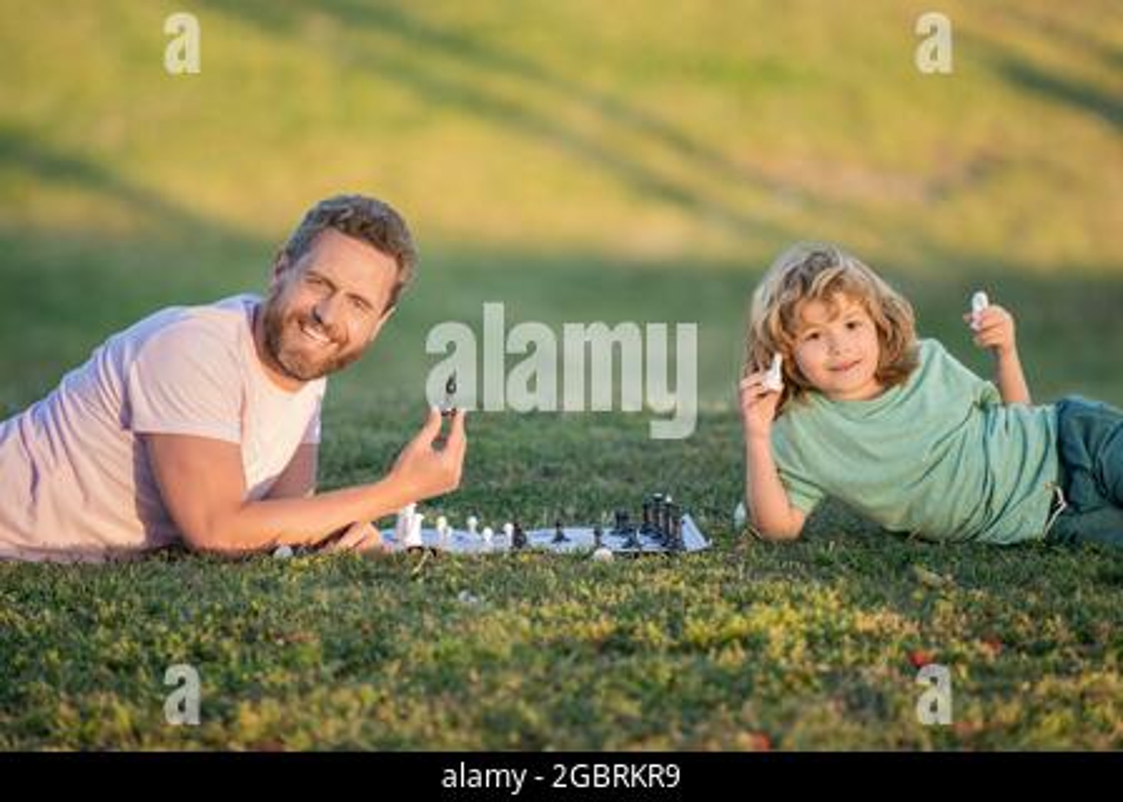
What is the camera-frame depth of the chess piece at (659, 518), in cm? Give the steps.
Edge pixels: (661, 493), (657, 537)
Physical size across the view ≈ 19.3 cm
Size in pixels = √((661 − 657)² + (537 − 493)²) = 44 px
Focal length ≈ 1640 px
Distance = focal length × physical size ÷ size in pixels = 1640 × 19.3 ÷ 44 = 719.4 cm
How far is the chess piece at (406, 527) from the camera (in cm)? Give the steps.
Edge pixels: (410, 504), (403, 545)
Physical size across the view ≈ 17.2 cm
Size in pixels = √((410 − 403)² + (545 − 504)²) = 42 px
Distance = focal length × physical size ÷ size in pixels = 1640 × 17.2 ÷ 42 = 671.6 cm
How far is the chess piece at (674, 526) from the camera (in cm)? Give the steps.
Edge pixels: (674, 502), (674, 551)
Physical size across the view ≈ 20.7 cm
Size in pixels = 551 − 502 = 49 px
Distance = focal length × physical size ÷ size in pixels = 1640 × 20.7 ÷ 49 = 692.8 cm
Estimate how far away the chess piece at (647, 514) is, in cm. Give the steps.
Edge pixels: (647, 499), (647, 534)
Physical size across the view ≈ 15.2 cm
Size in pixels = 534 − 499 = 35 px
Distance = focal length × physical size ÷ size in pixels = 1640 × 15.2 ÷ 35 = 712.2 cm
